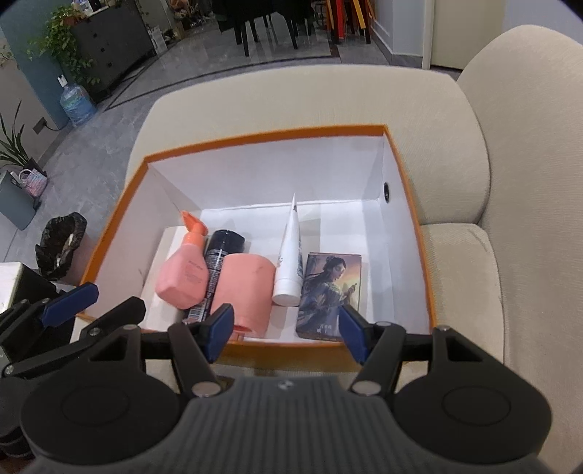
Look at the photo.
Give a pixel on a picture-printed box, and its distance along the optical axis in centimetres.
(329,291), 26.0 centimeters
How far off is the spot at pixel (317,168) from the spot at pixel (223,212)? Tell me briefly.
Around 14.5 centimeters.
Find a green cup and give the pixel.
I can't answer that: there isn't a green cup in the photo.
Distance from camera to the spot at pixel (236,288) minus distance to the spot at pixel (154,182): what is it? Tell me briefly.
-6.6 centimeters, approximately.
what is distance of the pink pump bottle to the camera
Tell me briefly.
Depth: 24.2 centimeters.
